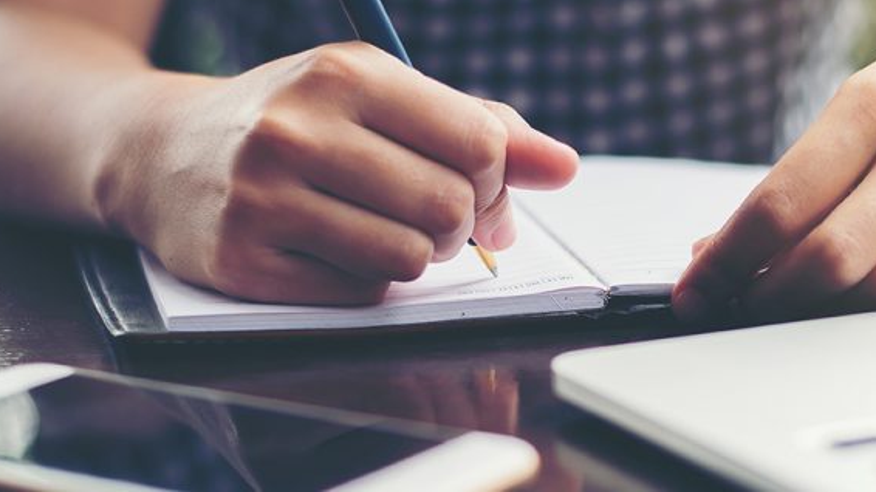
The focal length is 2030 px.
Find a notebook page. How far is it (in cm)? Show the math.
Location: (423, 291)
Edge pixels: (160, 310), (590, 273)
Size in pixels = sqrt((590 - 160)**2 + (310 - 273)**2) = 432 px
Real size ~ 12.3 cm
Depth = focal length * real size / size in pixels = 2030 * 12.3 / 432 = 57.8 cm
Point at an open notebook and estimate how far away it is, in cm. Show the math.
Location: (534, 271)
Edge pixels: (169, 328), (759, 180)
Size in pixels = sqrt((759 - 169)**2 + (328 - 180)**2) = 608 px
Real size ~ 18.0 cm
Depth = focal length * real size / size in pixels = 2030 * 18.0 / 608 = 60.1 cm
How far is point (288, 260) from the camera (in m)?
0.554
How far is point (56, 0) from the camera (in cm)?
79.7
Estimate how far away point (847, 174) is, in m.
0.549
